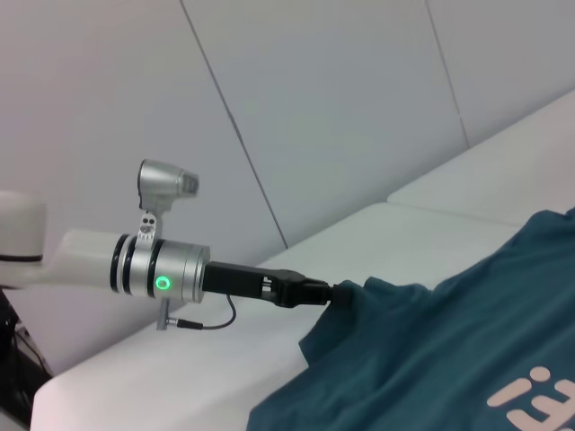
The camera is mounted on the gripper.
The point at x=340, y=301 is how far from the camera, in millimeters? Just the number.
536

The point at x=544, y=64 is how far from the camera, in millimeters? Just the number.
1009

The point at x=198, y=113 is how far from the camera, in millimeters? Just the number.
788

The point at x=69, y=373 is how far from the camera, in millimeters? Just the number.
750

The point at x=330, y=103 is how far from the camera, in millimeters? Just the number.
865

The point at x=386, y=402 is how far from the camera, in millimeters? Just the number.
423

